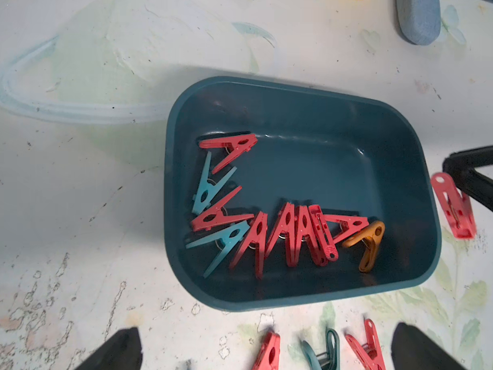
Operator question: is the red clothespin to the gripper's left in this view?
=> No
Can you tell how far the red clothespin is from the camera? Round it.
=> Approximately 7 in
